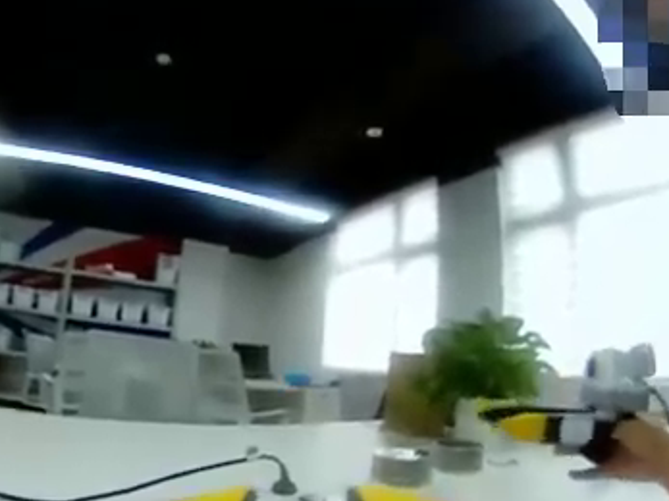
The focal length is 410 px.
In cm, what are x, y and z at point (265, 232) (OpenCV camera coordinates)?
(-96.6, -26.6, 559.2)

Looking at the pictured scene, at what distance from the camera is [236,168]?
4.084 meters

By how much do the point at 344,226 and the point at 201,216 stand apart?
1.994m

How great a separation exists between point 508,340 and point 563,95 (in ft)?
8.232

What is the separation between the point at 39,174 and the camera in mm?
3826

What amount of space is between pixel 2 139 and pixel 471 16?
4.155 meters

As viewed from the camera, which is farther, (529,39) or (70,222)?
(70,222)

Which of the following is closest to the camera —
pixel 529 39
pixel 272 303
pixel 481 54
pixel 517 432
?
pixel 517 432

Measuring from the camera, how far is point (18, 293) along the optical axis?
12.279 feet

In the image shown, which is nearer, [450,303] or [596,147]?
[596,147]

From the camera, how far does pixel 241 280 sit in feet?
18.191

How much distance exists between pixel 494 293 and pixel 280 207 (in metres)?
2.418

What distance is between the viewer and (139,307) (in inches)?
180.25

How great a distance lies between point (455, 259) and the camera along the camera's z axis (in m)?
3.269

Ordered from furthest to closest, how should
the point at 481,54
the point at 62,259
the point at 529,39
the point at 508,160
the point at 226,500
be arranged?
1. the point at 62,259
2. the point at 508,160
3. the point at 481,54
4. the point at 529,39
5. the point at 226,500

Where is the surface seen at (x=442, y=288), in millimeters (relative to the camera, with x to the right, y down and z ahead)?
(913, 299, 3310)

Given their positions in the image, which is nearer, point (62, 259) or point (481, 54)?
point (481, 54)

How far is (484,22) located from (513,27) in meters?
0.193

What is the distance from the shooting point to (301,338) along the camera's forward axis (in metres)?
4.971

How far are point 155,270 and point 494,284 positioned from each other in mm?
4087

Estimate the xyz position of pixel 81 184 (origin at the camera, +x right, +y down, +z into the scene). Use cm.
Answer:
(-306.9, -93.5, 423.6)

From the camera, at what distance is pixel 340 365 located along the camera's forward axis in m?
4.215

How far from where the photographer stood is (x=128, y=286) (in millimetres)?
4612
